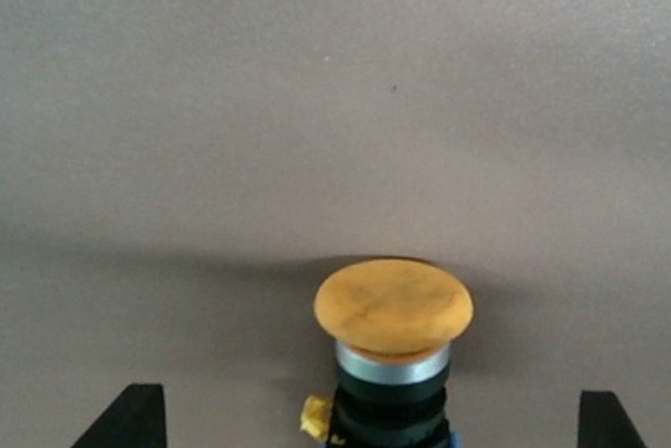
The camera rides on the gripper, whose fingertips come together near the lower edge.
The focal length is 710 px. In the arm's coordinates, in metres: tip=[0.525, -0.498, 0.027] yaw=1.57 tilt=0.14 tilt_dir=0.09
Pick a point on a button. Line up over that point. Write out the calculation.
Button: pixel (388, 428)
Spot straight below the gripper: (374, 408)
Gap right in the image ≈ 0.003 m
Gap up in the image ≈ -0.005 m
Image right, in the arm's axes = (cos(yaw), sin(yaw)) = (cos(1.57), sin(1.57)) = (0.001, 1.000)
Image up, in the arm's axes = (-sin(yaw), cos(yaw)) = (-1.000, 0.001)
Move = gap right × image right + gap up × image up = 0.003 × (0.001, 1.000) + (-0.005) × (-1.000, 0.001) = (0.005, 0.003) m
Target = tip + move = (0.525, -0.498) + (0.005, 0.003) = (0.530, -0.495) m
Length of the move = √(0.005² + 0.003²) = 0.006 m
Already lined up (within 0.02 m)? 0.006 < 0.02, so yes
